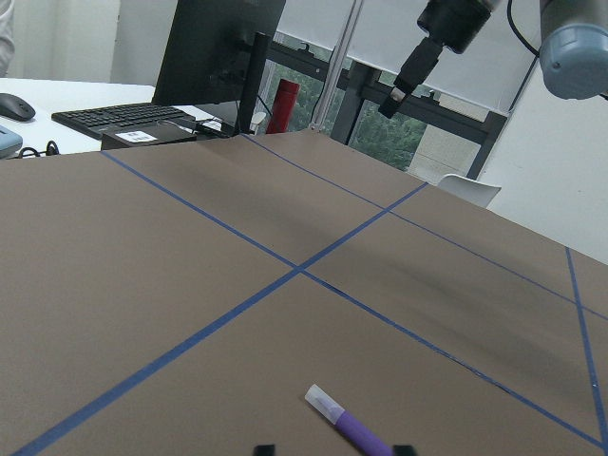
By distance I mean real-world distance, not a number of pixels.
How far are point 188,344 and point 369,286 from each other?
0.955 ft

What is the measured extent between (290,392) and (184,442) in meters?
0.107

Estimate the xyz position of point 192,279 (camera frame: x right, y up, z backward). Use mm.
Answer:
(-127, -57, -500)

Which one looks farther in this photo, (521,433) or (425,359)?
(425,359)

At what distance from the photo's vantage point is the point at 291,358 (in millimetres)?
437

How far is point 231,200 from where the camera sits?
0.726 m

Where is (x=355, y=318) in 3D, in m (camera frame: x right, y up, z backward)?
(0.063, -0.109, -0.539)

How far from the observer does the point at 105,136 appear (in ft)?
2.977

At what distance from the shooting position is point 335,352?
0.468m

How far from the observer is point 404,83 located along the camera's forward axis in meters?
0.564

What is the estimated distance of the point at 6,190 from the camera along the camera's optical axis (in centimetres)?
53.6

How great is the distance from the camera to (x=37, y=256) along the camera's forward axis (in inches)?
17.63

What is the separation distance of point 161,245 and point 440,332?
372 millimetres

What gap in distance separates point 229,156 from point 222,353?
58.1 cm

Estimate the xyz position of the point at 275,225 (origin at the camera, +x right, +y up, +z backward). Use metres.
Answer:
(-0.044, 0.007, -0.697)

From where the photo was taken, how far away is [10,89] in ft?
3.752

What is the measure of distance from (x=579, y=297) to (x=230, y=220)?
0.696 meters

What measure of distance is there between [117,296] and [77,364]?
0.094 m

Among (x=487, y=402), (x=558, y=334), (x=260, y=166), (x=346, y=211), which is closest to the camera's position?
(x=487, y=402)

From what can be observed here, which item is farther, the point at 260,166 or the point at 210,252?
the point at 260,166

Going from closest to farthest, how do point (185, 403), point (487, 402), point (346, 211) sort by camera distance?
point (185, 403), point (487, 402), point (346, 211)

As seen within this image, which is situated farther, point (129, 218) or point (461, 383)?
point (129, 218)

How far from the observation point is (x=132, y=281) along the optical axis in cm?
46.2
